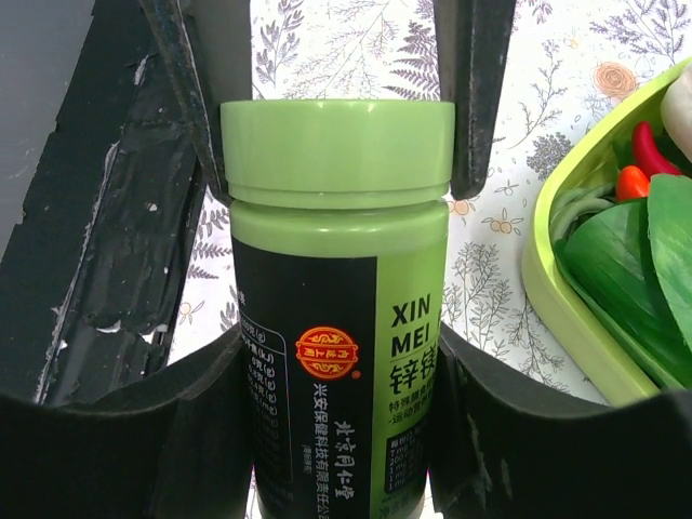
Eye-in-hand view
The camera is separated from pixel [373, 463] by nine centimetres.
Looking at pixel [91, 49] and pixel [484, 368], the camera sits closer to pixel [484, 368].
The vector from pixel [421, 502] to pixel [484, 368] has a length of five centimetres.
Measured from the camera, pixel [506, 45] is eight centimetres away.
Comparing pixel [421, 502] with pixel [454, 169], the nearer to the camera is pixel [454, 169].
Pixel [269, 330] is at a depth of nine centimetres.
